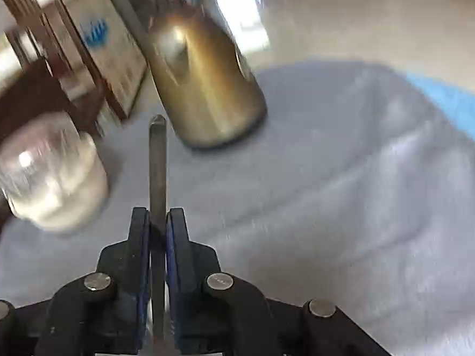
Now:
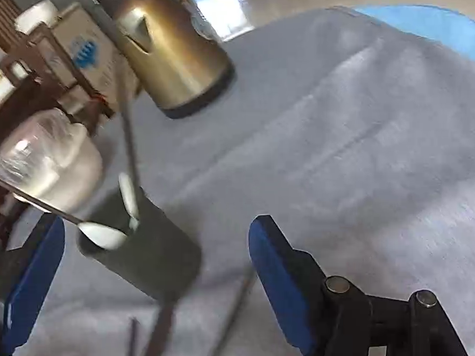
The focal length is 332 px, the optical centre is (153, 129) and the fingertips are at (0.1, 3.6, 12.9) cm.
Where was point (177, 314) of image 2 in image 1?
out of view
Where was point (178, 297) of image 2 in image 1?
out of view
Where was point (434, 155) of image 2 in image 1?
[458, 281]
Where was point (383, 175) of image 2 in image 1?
[407, 290]
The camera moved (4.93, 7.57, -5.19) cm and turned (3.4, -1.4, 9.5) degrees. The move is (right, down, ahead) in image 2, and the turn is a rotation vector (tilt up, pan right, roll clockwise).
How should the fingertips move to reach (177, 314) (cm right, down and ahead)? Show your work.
In image 1: out of view, so can't triangulate
Estimated depth ~ 28.0 cm
Right of the camera ~ 2.2 cm
Down from the camera ~ 17.6 cm
Offset = (right, down, depth) - fingertips = (2.2, 17.6, 28.0) - (0.1, 3.6, 12.9) = (2.1, 14.0, 15.1) cm
Between the fingers? no
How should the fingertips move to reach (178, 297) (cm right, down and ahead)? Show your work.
In image 1: out of view, so can't triangulate
Estimated depth ~ 29.3 cm
Right of the camera ~ 2.4 cm
Down from the camera ~ 16.4 cm
Offset = (right, down, depth) - fingertips = (2.4, 16.4, 29.3) - (0.1, 3.6, 12.9) = (2.3, 12.8, 16.4) cm
Between the fingers? no
